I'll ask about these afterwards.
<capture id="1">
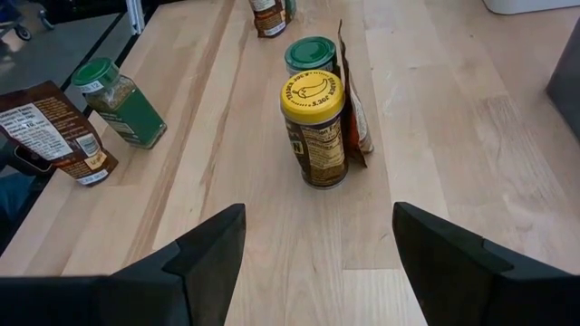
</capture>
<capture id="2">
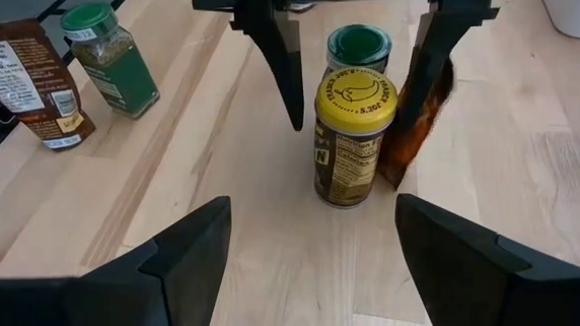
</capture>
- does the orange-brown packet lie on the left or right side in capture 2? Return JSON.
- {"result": "left"}
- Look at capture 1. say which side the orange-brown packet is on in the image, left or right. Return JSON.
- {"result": "left"}
